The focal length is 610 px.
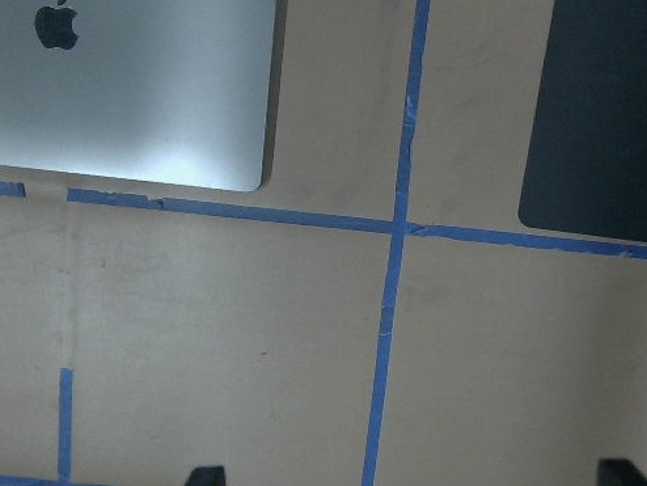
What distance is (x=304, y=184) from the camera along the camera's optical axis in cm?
46.2

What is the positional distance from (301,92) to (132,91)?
121 mm

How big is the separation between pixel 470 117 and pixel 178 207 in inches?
9.02

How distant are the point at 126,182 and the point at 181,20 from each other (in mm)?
125

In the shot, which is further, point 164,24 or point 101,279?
point 101,279

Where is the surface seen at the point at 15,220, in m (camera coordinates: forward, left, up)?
(0.476, 0.232, 0.017)

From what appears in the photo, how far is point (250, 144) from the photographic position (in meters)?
0.453

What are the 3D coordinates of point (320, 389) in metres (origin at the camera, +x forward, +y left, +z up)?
(0.486, 0.003, -0.117)

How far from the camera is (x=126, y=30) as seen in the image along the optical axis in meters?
0.445

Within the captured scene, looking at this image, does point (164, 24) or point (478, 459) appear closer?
point (164, 24)

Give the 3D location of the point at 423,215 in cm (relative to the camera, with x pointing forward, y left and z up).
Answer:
(46.1, -7.6, 2.1)

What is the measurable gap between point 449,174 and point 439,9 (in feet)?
0.389

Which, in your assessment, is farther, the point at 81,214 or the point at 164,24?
the point at 81,214

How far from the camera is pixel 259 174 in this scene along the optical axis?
17.92 inches

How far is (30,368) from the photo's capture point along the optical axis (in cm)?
49.3

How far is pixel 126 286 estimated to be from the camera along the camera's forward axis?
0.480 meters

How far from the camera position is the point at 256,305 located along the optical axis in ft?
1.568

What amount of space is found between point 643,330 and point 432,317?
169 mm

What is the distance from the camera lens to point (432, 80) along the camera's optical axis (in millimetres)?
446

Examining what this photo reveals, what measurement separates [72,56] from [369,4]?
21.6 centimetres

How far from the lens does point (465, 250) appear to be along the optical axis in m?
0.464
